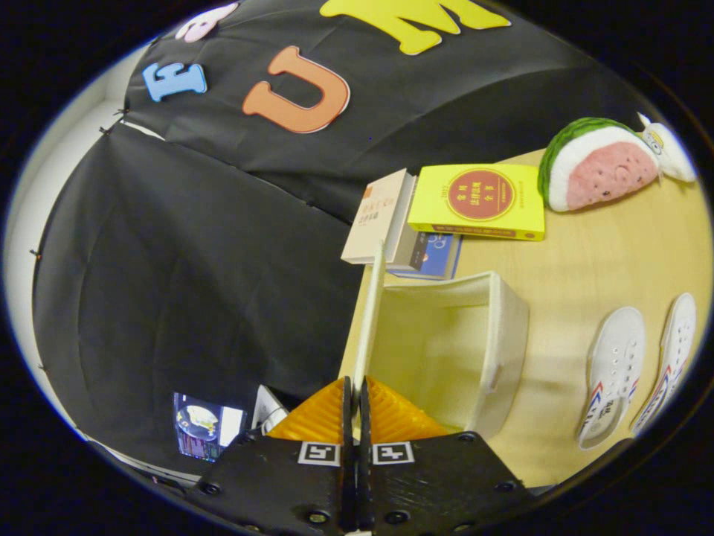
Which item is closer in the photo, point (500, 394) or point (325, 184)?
point (500, 394)

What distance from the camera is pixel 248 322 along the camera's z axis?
2.951 ft

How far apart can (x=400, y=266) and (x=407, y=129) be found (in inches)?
16.05

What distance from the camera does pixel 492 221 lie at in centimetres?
37.1

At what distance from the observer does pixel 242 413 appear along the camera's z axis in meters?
0.642

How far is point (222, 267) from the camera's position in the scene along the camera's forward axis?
33.24 inches

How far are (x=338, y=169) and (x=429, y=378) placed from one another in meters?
0.733

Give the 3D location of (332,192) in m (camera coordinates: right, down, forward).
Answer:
(-0.092, -0.329, 0.867)

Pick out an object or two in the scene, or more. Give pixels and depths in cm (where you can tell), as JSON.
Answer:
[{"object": "cream fabric storage box", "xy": [508, 334], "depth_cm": 22.4}, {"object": "yellow book", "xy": [477, 201], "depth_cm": 40.0}, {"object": "small screen", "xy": [206, 425], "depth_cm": 53.2}, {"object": "watermelon plush", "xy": [596, 163]}, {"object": "wooden table", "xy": [593, 254]}]

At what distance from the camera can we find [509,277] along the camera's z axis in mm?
374

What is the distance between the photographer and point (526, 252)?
359 millimetres

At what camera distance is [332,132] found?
1.927 ft

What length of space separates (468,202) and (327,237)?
693mm

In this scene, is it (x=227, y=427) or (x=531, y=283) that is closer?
(x=531, y=283)

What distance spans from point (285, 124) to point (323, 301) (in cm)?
81.1

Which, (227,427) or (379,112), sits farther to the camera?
(227,427)

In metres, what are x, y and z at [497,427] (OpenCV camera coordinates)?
(0.207, 0.269, 0.225)

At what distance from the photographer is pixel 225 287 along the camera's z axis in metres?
0.854
